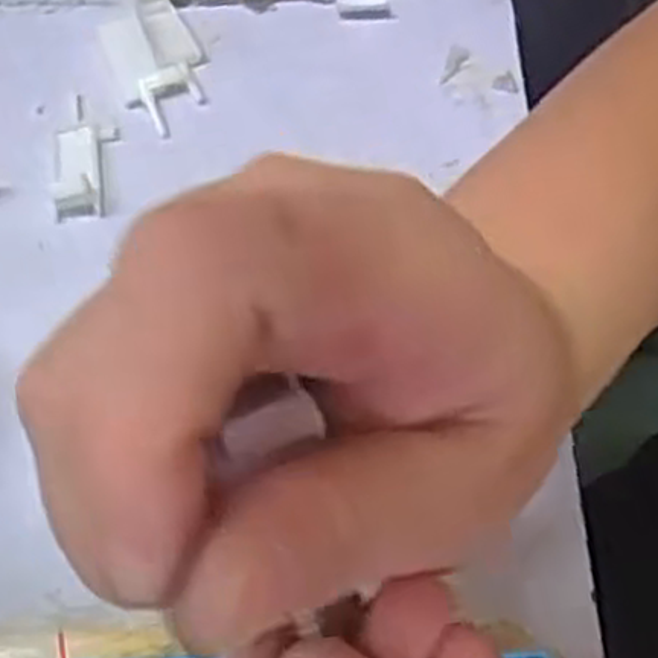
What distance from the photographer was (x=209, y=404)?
0.126 meters

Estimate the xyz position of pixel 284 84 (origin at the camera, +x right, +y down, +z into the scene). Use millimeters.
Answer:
(-18, -95, 426)

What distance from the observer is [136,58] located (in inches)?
16.47

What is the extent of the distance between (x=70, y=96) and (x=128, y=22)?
3.8cm

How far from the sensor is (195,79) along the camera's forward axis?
0.419 meters

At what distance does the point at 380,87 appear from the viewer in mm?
425

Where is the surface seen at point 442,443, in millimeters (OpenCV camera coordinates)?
(16, 17, 168)

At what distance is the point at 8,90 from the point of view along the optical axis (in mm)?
420

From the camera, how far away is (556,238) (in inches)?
9.23

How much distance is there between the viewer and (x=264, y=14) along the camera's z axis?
1.461 ft

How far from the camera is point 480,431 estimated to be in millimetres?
172

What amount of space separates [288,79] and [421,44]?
0.175ft

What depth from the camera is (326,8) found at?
44.5 centimetres

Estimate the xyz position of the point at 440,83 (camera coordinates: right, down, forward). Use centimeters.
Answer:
(4.1, -9.4, 42.5)
